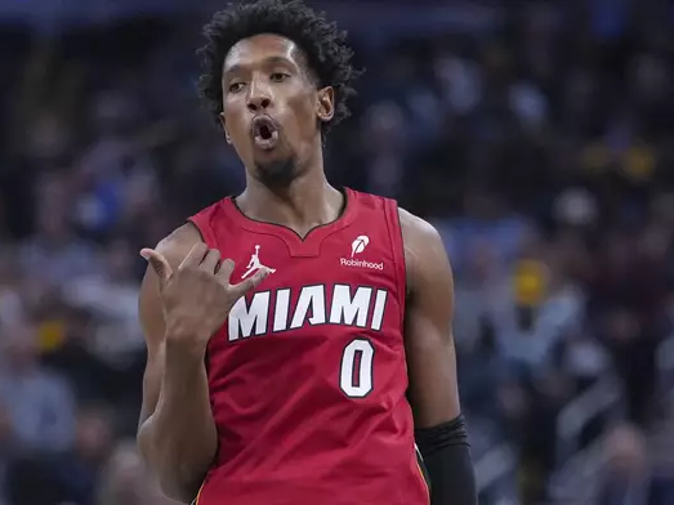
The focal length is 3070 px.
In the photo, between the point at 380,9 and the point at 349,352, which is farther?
the point at 380,9

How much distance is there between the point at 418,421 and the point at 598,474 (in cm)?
1064

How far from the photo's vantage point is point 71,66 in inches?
1022

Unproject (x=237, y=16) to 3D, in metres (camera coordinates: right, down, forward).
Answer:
(-0.24, -0.57, 7.41)

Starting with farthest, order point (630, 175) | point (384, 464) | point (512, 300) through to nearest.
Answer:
point (630, 175), point (512, 300), point (384, 464)

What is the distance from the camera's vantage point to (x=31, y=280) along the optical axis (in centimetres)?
1950

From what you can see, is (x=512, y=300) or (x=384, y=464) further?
(x=512, y=300)

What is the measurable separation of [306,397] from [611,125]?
18.4m

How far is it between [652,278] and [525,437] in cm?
255

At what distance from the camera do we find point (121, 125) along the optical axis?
2383 centimetres

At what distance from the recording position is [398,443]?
6896 millimetres

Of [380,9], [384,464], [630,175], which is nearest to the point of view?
[384,464]

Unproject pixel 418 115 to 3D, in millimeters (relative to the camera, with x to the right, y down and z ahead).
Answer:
(647, -1093, 24444)

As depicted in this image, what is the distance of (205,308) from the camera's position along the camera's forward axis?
252 inches

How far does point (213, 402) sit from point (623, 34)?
20.4 metres

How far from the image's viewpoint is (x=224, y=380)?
22.8ft

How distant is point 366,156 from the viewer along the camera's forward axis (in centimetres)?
2260

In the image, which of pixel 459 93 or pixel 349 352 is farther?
pixel 459 93

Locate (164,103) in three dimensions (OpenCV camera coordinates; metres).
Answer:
(-1.43, -1.23, 25.38)

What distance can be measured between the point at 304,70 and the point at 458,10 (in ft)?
68.0

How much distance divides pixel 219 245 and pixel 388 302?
0.42 metres

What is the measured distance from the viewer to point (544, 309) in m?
19.6

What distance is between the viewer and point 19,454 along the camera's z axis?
1653cm
